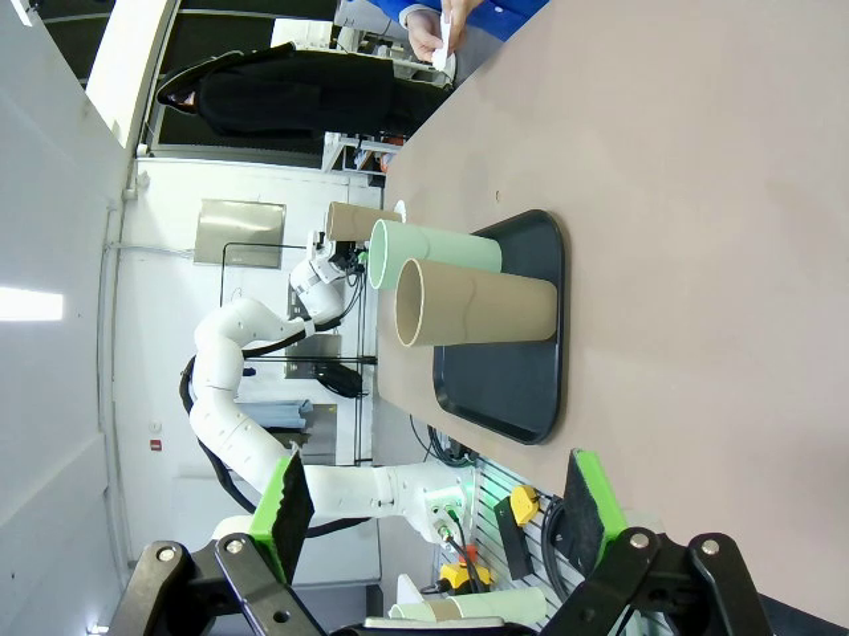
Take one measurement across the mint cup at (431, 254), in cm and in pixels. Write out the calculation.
Real size ≈ 16.8 cm
Endpoints: (369, 254), (500, 254)
Size in the image = 500 - 369 = 131 px
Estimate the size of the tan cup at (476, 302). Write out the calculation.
Real size ≈ 16.8 cm
Endpoints: (395, 302), (557, 302)
Size in the image = 557 - 395 = 162 px
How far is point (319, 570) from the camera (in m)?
4.34
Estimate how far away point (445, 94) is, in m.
2.48
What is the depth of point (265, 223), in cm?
407.3
